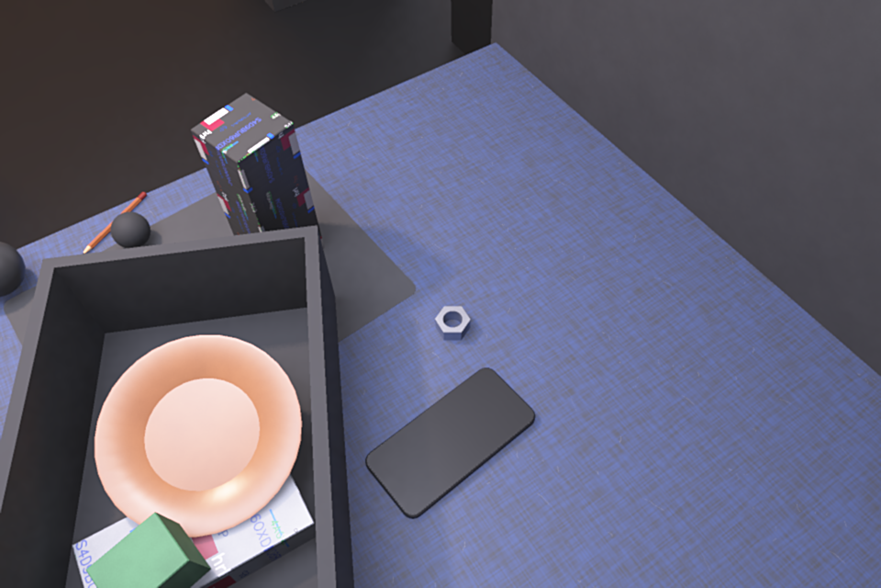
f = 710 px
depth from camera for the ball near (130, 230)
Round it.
80 centimeters
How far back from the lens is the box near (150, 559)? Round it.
54 centimeters
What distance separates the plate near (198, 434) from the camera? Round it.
64 centimeters
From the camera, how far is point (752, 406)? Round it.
70 centimeters
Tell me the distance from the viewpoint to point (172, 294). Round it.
72 centimeters
